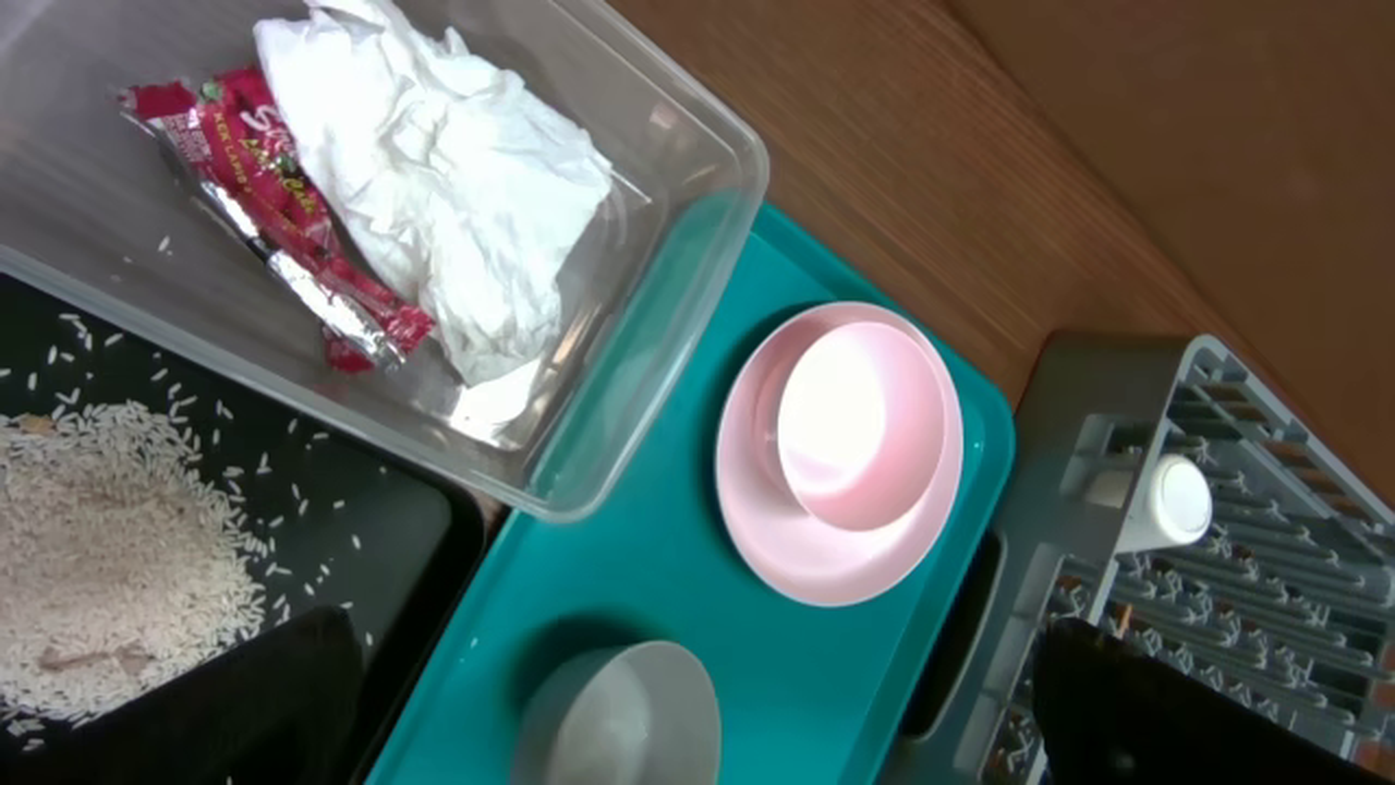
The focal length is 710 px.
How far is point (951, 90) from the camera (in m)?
0.48
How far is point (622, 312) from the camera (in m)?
0.38
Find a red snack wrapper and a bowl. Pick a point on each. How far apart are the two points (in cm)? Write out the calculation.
Red snack wrapper: at (221, 123), depth: about 27.2 cm
Bowl: at (622, 722), depth: about 38.9 cm
Offset across the image: about 32.0 cm
Depth offset = 38.9 - 27.2 = 11.7 cm
Straight-line distance = sqrt(offset across the image^2 + depth offset^2) = sqrt(32.0^2 + 11.7^2) = 34.1 cm
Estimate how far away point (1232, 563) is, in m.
0.62
